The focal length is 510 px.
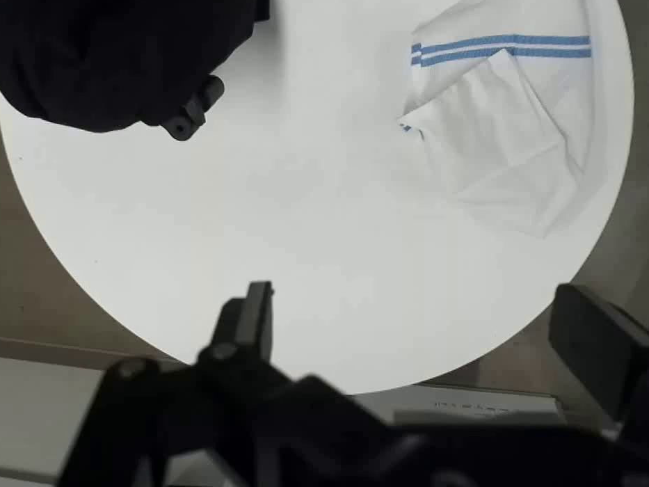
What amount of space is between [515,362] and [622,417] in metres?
1.643

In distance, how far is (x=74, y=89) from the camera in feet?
1.405

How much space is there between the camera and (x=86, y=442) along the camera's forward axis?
87 mm

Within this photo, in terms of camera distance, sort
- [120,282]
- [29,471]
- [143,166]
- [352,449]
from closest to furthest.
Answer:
[352,449]
[143,166]
[120,282]
[29,471]

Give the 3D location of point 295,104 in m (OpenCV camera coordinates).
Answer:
(-0.038, -0.180, 0.660)

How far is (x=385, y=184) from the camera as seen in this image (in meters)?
0.698

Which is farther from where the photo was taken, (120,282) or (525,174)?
(120,282)

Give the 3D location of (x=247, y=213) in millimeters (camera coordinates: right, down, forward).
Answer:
(-113, -43, 748)

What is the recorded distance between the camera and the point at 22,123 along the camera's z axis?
74.5cm

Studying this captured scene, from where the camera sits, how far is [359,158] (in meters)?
0.686

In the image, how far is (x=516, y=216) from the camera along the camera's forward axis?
0.670 metres

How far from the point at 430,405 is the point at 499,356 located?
27.2cm

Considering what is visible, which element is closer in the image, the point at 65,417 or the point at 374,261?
the point at 374,261

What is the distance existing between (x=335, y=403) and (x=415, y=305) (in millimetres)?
720

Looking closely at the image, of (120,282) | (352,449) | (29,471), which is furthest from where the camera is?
(29,471)

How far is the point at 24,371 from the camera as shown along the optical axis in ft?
6.054

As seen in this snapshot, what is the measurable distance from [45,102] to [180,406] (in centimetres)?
43.1

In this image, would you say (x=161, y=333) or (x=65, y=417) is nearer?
(x=161, y=333)

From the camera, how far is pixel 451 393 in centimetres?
166.9

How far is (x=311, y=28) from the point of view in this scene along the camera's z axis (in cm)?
61.0

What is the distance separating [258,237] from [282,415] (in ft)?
2.243

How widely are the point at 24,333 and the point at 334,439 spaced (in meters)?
2.208

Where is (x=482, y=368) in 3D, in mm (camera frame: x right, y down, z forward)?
(514, 407, 1675)
